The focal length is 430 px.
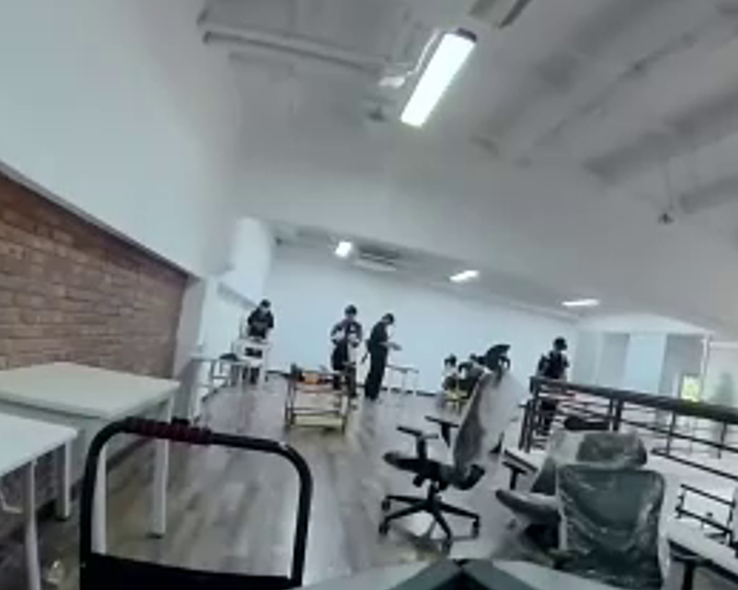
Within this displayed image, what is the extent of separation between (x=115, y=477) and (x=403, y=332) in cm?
386.0

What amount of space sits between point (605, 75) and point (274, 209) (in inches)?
120.32

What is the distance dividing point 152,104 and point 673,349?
19.344ft

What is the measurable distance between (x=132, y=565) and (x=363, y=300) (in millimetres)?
4983

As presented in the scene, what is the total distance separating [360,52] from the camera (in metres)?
2.588

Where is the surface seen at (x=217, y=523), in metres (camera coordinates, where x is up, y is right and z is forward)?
(-1.179, -0.842, 2.078)

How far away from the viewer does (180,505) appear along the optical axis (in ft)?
7.247

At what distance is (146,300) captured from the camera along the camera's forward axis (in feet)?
9.753

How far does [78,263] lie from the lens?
6.414 ft

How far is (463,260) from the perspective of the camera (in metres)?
4.310

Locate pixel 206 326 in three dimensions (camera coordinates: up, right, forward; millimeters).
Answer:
(-275, -1556, 4087)

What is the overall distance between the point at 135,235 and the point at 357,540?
2.036 meters

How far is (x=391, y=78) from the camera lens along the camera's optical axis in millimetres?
2707

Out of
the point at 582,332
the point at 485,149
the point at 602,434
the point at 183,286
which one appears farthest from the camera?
the point at 582,332

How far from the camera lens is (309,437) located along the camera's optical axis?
166.07 inches

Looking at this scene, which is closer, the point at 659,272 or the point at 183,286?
the point at 183,286

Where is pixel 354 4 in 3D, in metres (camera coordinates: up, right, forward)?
(2.000, -0.156, 2.760)

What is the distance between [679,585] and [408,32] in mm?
3125

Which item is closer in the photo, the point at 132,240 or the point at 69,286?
the point at 69,286

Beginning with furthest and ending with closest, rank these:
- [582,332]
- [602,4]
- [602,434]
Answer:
[582,332] → [602,4] → [602,434]

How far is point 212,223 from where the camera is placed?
3853mm

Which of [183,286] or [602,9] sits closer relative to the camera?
[602,9]

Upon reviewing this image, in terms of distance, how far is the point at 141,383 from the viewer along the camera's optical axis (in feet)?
5.786
